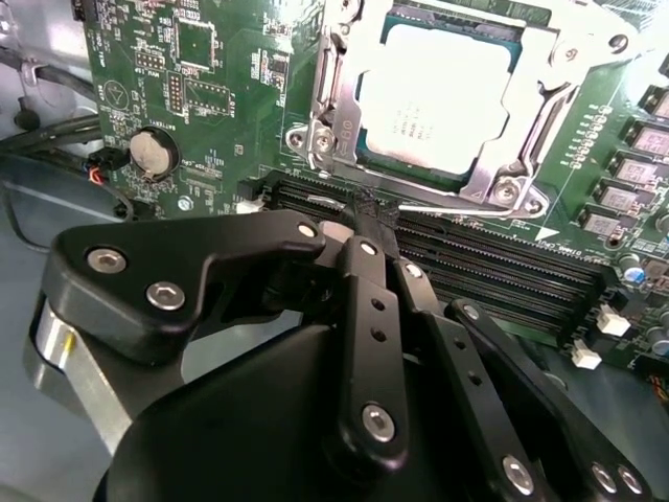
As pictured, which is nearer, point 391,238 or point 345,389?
point 345,389

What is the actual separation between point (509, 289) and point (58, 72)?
233 millimetres

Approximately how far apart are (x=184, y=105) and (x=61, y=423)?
0.125 metres

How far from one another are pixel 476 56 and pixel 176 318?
11.5 centimetres

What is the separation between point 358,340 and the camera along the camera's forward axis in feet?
0.257

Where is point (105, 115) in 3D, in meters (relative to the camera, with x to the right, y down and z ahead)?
(-0.104, -0.061, 0.188)

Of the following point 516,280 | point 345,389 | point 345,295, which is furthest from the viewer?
point 516,280

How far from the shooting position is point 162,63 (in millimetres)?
165

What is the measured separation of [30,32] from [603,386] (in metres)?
0.301

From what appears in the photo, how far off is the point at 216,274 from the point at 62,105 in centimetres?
18.6

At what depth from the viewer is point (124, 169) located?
0.202m

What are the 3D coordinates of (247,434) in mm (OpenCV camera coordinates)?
(-13, 27, 61)

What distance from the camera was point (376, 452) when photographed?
5.9 centimetres

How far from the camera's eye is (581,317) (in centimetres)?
15.9

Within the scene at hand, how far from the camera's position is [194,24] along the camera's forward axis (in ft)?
0.503

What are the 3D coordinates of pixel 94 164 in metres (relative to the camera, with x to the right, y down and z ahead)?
(-0.105, -0.037, 0.182)

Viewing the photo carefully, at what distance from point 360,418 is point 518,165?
4.52 inches

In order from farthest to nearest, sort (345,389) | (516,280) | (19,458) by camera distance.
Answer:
(516,280), (19,458), (345,389)

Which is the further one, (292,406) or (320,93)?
(320,93)

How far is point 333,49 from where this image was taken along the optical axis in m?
0.139

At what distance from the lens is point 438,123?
14.0cm

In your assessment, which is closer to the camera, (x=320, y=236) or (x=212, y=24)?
(x=320, y=236)

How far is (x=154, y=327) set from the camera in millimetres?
66
